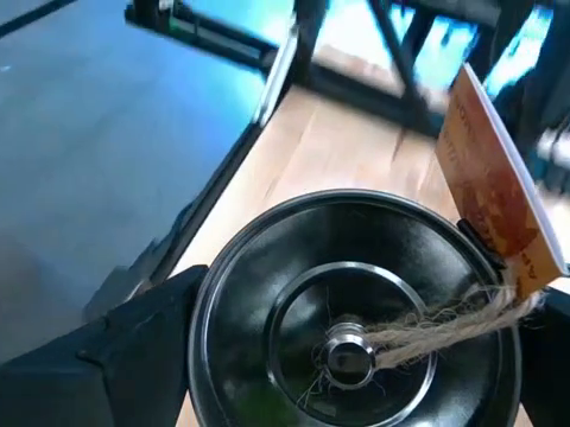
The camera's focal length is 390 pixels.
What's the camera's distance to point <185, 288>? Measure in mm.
About 89 millimetres
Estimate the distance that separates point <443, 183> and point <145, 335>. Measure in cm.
About 54.3 centimetres
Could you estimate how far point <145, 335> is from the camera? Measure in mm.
About 72 millimetres
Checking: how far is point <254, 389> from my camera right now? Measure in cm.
About 9.2 centimetres
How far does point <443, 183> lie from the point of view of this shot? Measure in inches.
About 21.5 inches
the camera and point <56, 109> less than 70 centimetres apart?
No
